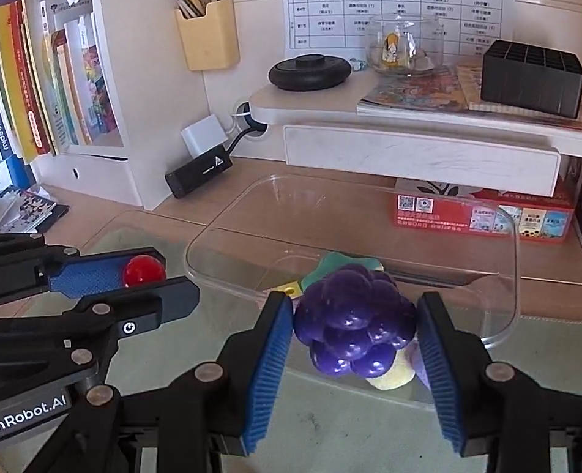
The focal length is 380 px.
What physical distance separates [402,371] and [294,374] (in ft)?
0.295

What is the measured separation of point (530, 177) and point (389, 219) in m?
0.202

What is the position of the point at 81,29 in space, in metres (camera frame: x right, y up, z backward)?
(-0.326, 0.288, -0.431)

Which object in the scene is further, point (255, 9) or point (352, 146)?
point (255, 9)

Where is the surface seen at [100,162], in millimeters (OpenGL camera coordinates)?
(-300, 105, -522)

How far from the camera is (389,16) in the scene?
354 mm

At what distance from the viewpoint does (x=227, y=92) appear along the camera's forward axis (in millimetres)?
557

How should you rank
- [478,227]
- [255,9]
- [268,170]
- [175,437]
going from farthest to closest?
[268,170]
[255,9]
[478,227]
[175,437]

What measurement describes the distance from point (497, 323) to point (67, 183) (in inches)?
27.92

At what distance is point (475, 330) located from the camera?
289 mm

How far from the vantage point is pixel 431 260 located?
37.1 cm

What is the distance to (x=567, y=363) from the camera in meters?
0.239

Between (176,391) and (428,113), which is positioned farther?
(428,113)

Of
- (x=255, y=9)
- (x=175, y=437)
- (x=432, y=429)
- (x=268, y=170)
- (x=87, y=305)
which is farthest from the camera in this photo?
(x=268, y=170)

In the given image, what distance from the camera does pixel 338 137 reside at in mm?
305

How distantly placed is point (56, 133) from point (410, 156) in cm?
52.3

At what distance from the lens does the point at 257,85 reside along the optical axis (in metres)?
0.526

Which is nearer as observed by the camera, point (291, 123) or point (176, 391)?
point (176, 391)

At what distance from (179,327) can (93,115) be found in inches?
15.00

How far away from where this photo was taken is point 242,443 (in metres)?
0.068

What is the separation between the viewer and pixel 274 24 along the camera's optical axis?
45.6cm

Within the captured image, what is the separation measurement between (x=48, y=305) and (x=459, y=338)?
1.494ft

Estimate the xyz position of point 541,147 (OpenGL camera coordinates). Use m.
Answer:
(0.190, 0.066, -0.234)
